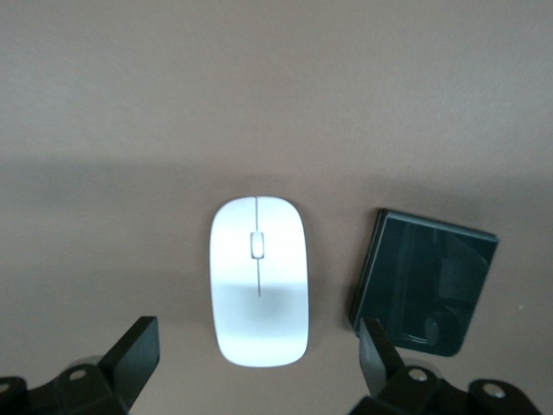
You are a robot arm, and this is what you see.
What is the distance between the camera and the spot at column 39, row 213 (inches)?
8.5 in

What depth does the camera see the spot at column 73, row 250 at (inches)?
8.6 in

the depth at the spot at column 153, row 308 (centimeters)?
22.5 cm

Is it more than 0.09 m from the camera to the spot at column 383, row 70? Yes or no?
yes

